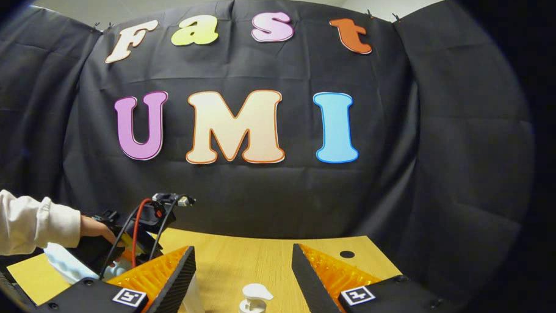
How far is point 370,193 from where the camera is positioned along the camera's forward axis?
2.378 ft

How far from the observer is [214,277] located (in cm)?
43.8

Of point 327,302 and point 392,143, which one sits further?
point 392,143

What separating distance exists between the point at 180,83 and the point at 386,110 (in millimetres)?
897

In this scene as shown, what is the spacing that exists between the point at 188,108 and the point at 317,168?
0.563 meters

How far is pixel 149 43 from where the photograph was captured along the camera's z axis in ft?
2.335

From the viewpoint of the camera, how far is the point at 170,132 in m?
0.676

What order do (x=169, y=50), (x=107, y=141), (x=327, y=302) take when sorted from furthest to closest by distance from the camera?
(x=169, y=50) > (x=107, y=141) > (x=327, y=302)

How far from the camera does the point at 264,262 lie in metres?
0.545

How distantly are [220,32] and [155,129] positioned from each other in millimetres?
642

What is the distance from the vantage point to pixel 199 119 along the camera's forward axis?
2.265 ft

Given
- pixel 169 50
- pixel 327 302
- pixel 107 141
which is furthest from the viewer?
pixel 169 50

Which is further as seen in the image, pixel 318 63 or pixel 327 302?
pixel 318 63

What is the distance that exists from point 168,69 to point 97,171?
2.207 ft

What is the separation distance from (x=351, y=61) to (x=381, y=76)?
0.161 meters

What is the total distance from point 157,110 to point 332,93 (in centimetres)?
71.0

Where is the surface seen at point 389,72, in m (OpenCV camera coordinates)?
(0.553, -0.450, 0.735)

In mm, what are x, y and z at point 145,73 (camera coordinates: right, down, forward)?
(-610, -472, 693)

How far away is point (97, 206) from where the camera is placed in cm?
64.5

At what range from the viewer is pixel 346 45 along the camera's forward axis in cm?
74.7

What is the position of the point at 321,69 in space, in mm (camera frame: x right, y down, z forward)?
(199, -417, 744)

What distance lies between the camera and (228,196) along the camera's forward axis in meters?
0.691

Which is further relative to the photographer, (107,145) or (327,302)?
(107,145)
